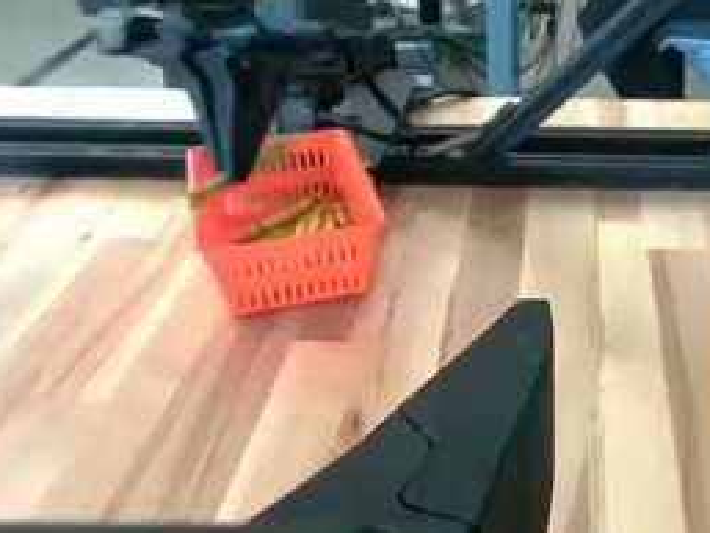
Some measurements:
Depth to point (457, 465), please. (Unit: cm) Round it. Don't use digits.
Seven centimetres

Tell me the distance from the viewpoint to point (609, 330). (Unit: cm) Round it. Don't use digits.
Fifty-four centimetres

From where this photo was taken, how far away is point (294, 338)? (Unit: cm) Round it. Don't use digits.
Fifty-seven centimetres

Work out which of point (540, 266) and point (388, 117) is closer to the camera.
Point (540, 266)

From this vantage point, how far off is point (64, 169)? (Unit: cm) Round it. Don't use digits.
Seventy-nine centimetres

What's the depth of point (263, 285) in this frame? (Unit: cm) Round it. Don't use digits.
Fifty-eight centimetres

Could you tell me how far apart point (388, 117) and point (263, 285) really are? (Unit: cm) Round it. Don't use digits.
Twenty-three centimetres

